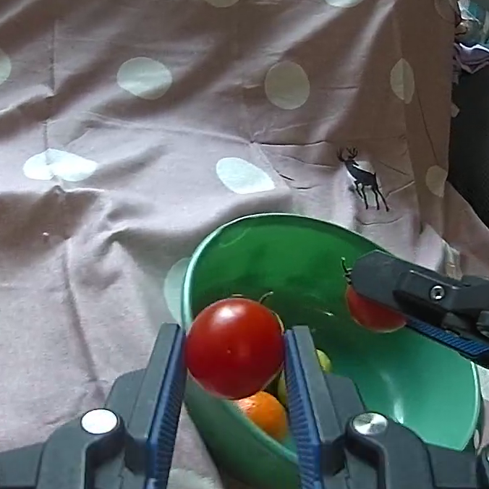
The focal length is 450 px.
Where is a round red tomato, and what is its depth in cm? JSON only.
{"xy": [234, 358], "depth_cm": 11.4}
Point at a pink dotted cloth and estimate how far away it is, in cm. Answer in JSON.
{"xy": [21, 226], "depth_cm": 29.2}
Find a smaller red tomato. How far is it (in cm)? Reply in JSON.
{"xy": [373, 312], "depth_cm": 16.4}
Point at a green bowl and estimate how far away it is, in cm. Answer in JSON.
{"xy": [420, 406], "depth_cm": 28.9}
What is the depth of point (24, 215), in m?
0.295
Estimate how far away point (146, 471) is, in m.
0.072
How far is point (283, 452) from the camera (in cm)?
17.7
